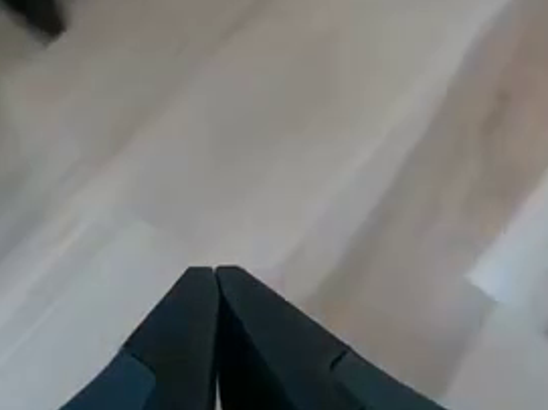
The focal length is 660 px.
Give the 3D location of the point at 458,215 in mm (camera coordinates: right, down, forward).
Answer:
(54, 3, 212)

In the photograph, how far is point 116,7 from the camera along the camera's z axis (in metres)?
0.24

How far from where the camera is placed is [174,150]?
21.5cm

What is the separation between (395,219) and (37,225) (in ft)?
0.37

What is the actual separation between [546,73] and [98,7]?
0.515 ft

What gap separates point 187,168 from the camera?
21.3 cm

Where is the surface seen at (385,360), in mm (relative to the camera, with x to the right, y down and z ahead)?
(30, 44, 194)

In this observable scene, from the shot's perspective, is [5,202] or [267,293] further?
[5,202]

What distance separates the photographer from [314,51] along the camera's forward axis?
232 millimetres

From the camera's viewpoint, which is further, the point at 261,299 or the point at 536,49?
the point at 536,49

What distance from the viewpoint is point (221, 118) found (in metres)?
0.22

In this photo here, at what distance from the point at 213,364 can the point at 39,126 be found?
0.17 meters

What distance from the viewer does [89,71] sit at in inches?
8.87

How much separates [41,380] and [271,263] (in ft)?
0.25

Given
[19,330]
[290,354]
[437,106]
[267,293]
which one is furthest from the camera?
[437,106]

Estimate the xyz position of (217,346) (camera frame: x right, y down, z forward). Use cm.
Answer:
(-0.7, 1.7, 7.9)

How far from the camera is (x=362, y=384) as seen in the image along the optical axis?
0.228 ft

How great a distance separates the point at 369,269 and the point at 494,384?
4.5 cm

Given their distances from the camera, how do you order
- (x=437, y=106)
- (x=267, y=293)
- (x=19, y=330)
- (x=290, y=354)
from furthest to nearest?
(x=437, y=106)
(x=19, y=330)
(x=267, y=293)
(x=290, y=354)

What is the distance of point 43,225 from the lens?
20.3 centimetres

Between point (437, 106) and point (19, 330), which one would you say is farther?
point (437, 106)

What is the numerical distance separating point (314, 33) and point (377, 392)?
185mm

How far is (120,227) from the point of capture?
0.670ft
